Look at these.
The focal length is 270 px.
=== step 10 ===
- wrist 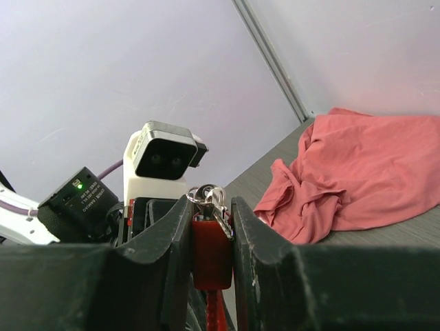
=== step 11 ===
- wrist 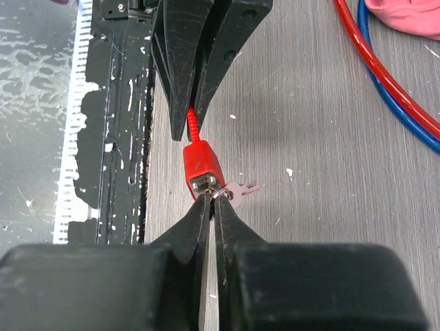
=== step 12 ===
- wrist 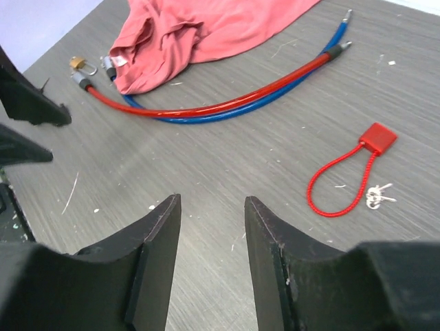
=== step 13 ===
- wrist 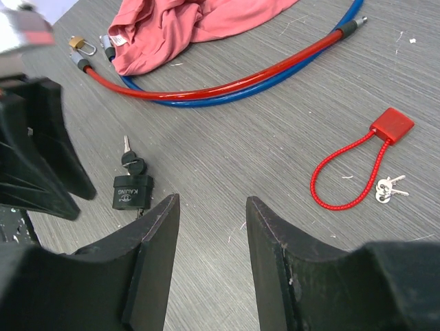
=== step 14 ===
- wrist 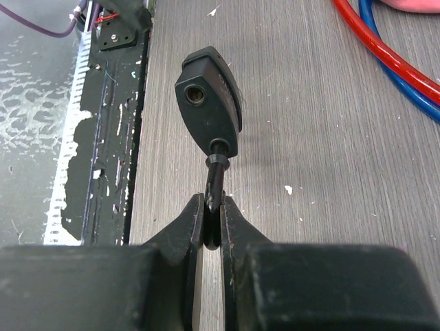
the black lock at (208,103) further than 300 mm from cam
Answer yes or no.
no

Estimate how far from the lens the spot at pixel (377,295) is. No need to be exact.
~31 mm

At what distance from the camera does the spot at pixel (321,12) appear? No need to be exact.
~332 mm

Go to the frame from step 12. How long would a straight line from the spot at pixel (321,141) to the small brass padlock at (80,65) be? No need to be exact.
~561 mm

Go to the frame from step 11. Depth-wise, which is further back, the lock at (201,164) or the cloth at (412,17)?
the cloth

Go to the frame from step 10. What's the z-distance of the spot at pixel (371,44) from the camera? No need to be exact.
~541 mm

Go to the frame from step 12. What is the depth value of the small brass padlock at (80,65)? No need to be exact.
~623 mm

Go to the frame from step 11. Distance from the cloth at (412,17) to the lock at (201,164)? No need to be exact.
~371 mm

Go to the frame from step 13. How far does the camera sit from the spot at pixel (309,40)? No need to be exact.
~409 mm

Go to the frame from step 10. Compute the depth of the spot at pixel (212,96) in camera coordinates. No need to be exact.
~846 mm

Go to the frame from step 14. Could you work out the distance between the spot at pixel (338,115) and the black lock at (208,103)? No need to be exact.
~202 mm

